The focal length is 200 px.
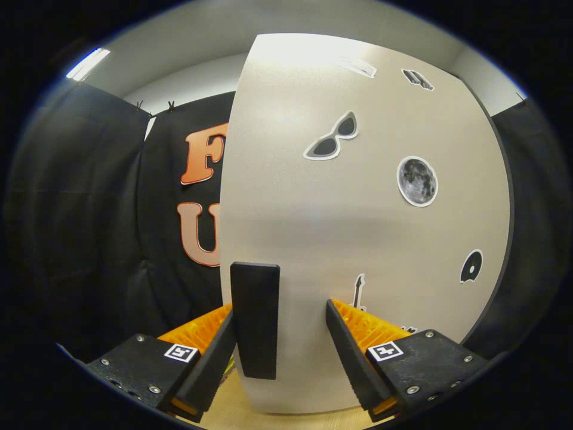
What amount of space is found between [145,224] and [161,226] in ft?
0.327

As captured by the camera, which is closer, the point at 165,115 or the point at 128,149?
the point at 128,149

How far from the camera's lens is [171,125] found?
85.8 cm

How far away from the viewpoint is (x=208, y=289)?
0.790 m

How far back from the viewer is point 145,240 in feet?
2.627

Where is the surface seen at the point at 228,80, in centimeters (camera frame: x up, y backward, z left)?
(92.8, -86.8, 34.6)

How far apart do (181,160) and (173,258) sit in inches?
21.78

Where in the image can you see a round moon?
[417,181]

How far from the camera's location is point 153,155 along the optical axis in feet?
2.760

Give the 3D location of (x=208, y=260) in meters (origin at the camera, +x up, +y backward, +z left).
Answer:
(-0.224, -0.780, 0.338)

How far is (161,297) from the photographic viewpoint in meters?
0.780

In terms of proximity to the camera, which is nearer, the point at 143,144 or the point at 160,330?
the point at 160,330

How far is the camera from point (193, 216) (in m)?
0.801

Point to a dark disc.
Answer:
[471,267]

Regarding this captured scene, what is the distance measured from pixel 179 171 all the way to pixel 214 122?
0.318 m

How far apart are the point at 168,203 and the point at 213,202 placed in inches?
10.87

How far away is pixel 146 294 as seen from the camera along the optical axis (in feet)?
2.414

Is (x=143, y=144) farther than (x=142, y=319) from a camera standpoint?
Yes

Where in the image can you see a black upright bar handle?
(255,319)

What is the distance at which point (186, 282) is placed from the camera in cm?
81.5

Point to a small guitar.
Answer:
[358,291]
